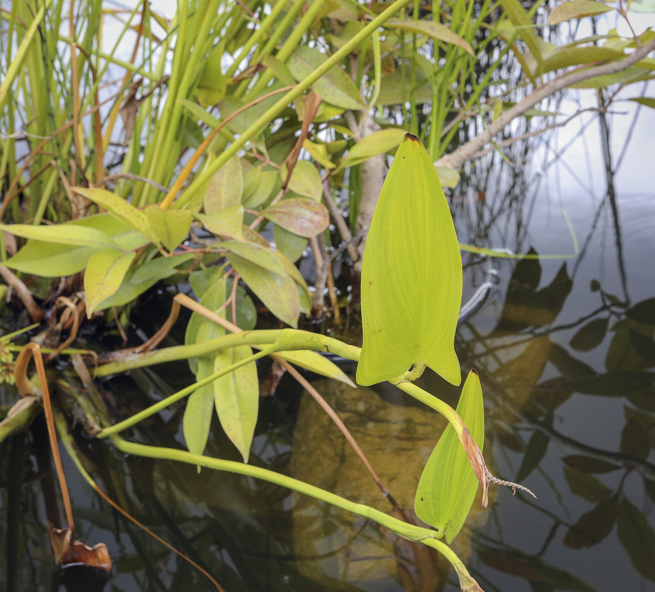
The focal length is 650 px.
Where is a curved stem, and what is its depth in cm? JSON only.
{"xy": [308, 491], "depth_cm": 39.3}
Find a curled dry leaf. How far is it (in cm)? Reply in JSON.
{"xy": [78, 551], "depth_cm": 40.6}
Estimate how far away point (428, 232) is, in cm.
26.3
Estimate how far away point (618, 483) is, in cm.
47.0
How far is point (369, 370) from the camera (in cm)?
27.7
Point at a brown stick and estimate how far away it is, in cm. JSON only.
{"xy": [47, 410], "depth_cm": 41.8}
